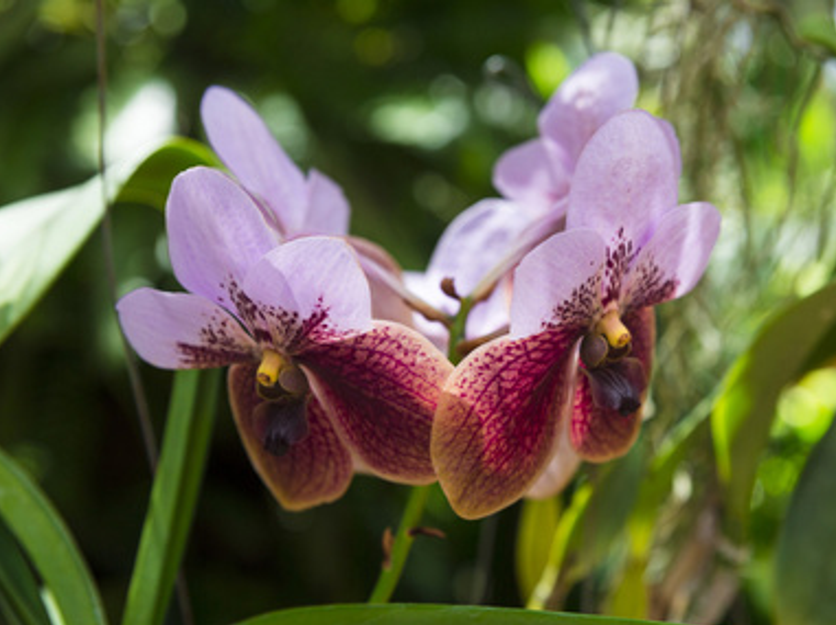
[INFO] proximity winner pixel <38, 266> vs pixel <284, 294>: Pixel <284, 294>
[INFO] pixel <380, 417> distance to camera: 25.6 cm
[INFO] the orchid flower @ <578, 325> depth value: 25.6 cm
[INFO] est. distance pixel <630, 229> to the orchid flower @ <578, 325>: 2.0 cm
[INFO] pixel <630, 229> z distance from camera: 25.7 cm
